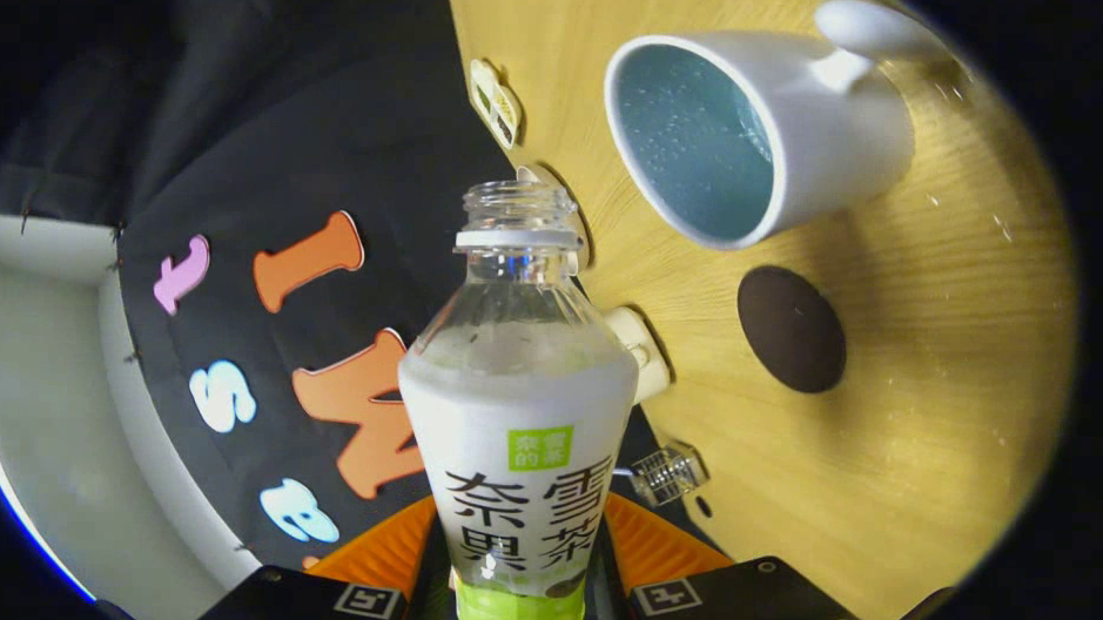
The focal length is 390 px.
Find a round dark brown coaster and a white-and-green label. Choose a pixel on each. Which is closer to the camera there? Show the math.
Round dark brown coaster: at (791, 329), depth ≈ 18.1 cm
White-and-green label: at (519, 444), depth ≈ 7.6 cm
Comparison: 7.6 < 18.1
Closer to the camera: white-and-green label
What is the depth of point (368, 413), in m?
0.722
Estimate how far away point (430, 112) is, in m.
0.706
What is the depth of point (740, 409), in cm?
28.8
